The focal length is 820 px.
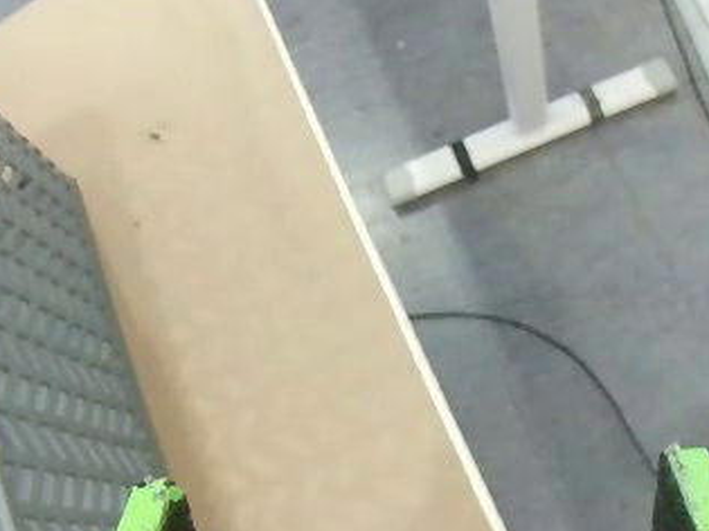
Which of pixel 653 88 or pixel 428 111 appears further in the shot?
pixel 428 111

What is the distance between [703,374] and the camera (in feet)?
3.683

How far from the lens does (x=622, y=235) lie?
1.221 metres

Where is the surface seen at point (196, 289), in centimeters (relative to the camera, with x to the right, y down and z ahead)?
(-6.9, 1.0, 35.7)

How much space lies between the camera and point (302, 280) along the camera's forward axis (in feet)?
1.130

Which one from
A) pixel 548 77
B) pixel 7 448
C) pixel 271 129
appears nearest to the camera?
pixel 7 448

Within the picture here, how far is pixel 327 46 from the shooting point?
1478 mm

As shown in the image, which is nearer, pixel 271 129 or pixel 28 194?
pixel 28 194

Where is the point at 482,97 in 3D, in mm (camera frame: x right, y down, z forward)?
(214, -286, 1366)

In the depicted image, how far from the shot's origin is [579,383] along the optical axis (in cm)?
117.0

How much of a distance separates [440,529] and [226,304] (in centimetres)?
13.1

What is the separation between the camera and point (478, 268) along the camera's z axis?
1.267 m

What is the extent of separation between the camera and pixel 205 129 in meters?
0.382

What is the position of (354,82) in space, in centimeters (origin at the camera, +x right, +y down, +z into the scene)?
(-0.4, -32.5, 143.9)

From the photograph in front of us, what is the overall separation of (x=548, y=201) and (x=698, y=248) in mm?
249

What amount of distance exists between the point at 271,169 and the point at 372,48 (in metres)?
1.143

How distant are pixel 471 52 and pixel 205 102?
1088 mm

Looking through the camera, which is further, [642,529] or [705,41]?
[705,41]

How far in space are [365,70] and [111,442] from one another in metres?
1.220

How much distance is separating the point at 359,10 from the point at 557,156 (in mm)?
480

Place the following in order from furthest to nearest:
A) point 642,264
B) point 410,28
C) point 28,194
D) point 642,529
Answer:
point 410,28, point 642,264, point 642,529, point 28,194

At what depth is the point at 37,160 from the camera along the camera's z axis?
353 millimetres

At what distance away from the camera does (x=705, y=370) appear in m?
1.125
